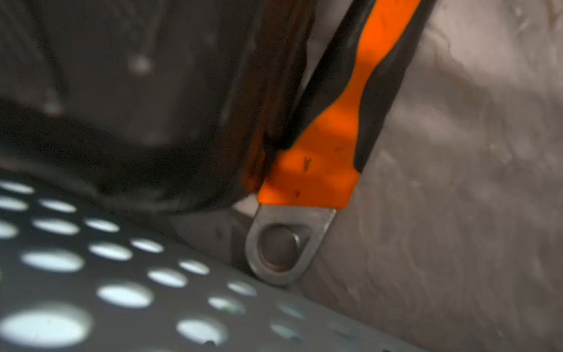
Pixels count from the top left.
distance camera the black case at column 70, row 52
[centimetres] Digits only. 4.6
Distance of the spot at pixel column 494, row 29 from the lens in centimetres? Digits only. 10.4
For this image, determine the depth of the spot at pixel column 174, row 132. [centimetres] Digits only. 4.6
What's the depth of the spot at pixel column 401, row 328 in this frame in centimetres? Digits only. 9.5
Depth of the spot at pixel column 321, row 70 from the viewer in centimetres? Digits only. 9.5
From the camera, how far is the spot at pixel column 296, row 205 in centimetres? Digits only. 9.7
